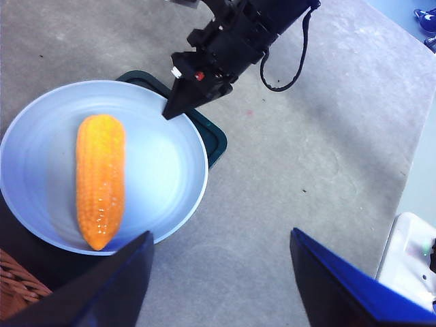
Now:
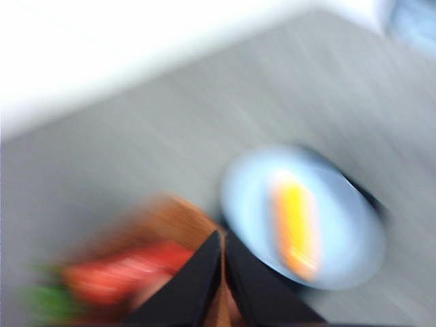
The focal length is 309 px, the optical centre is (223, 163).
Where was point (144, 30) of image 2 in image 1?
out of view
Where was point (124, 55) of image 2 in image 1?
out of view
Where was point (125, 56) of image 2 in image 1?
out of view
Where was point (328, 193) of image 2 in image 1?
[169, 140]
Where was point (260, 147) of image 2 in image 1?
[78, 79]
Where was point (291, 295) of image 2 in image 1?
on the gripper
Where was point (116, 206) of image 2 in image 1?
out of view
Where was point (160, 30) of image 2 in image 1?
out of view
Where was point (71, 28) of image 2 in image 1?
out of view
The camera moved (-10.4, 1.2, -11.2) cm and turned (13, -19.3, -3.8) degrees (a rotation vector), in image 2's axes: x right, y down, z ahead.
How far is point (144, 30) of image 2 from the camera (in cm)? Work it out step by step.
Same point in image 1: out of view, so can't triangulate
Depth ≈ 66.4 cm
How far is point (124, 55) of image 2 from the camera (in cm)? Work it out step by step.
Same point in image 1: out of view, so can't triangulate
Depth ≈ 67.0 cm
